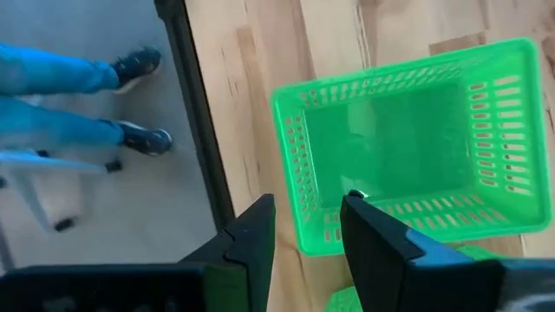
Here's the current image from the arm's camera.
Question: Fingertips to the green basket at (408, 147), what's the distance?
A. 301 mm
B. 146 mm
Answer: B. 146 mm

